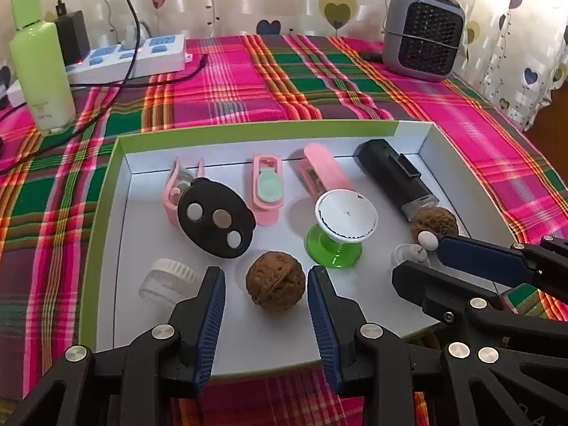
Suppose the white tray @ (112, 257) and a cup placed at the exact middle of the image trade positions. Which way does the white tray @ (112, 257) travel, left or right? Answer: right
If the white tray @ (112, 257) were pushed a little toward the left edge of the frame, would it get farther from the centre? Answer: yes
